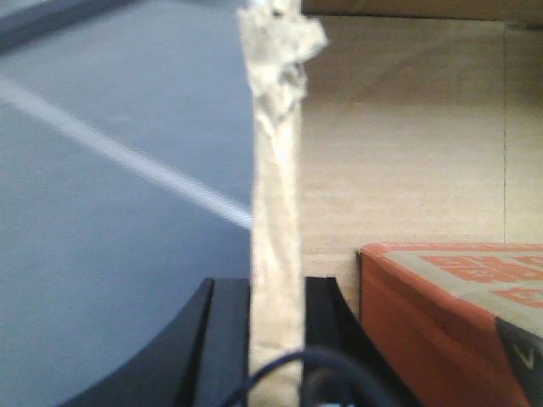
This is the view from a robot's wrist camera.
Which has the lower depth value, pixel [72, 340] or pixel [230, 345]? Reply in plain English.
Pixel [230, 345], it seems.

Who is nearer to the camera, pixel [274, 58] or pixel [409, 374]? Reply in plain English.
The closer one is pixel [274, 58].

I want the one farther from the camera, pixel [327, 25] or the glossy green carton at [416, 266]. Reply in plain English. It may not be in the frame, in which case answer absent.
absent

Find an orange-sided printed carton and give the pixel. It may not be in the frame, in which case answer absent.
[450, 314]

